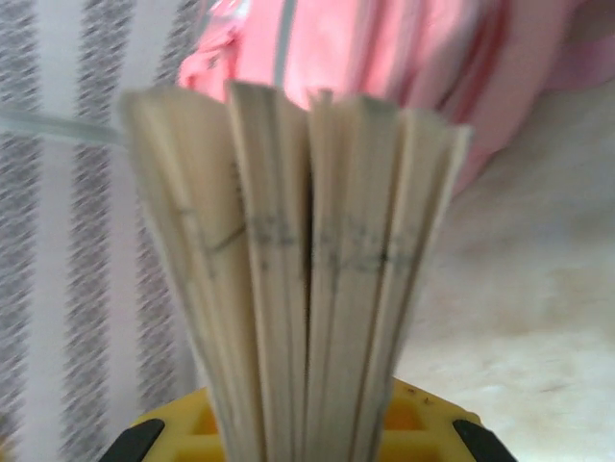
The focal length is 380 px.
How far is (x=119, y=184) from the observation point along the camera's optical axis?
0.903 m

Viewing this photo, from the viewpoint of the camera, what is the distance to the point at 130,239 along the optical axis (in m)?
0.874

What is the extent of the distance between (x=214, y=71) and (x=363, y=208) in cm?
40.3

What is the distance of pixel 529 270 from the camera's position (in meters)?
0.239

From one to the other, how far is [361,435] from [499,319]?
233 millimetres

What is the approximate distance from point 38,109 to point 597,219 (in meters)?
0.977

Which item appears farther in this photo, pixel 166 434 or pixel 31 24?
pixel 31 24

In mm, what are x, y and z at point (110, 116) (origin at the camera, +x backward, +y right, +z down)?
(-863, -460, -264)

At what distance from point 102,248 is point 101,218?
74 millimetres

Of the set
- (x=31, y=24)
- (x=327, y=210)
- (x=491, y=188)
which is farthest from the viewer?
(x=31, y=24)

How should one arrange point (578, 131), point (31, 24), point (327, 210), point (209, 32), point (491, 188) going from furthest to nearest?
point (31, 24), point (209, 32), point (491, 188), point (578, 131), point (327, 210)

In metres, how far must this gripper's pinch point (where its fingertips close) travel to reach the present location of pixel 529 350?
0.204

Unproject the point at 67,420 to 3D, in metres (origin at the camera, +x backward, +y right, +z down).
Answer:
(-0.702, -0.457, 0.357)

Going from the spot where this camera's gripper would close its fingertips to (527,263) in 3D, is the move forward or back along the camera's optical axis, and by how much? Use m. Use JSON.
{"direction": "forward", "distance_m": 0.148}

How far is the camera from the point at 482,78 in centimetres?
22.0

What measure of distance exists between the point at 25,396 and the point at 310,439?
0.858 m

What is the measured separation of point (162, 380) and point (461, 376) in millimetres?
722

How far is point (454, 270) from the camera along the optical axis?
0.286 metres

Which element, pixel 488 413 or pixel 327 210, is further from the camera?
pixel 488 413

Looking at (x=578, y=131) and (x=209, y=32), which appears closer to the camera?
(x=578, y=131)

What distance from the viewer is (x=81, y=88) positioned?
2.503ft

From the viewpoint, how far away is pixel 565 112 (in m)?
0.226

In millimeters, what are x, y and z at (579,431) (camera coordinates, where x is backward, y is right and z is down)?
(-213, 155, 115)

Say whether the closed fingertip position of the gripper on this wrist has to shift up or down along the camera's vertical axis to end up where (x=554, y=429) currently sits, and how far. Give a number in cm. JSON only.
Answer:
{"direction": "down", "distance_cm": 8.4}

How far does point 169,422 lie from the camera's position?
6.3 cm

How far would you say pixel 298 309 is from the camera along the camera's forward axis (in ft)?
0.175

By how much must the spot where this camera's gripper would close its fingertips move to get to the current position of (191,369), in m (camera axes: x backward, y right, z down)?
(-0.759, -0.269, 0.279)
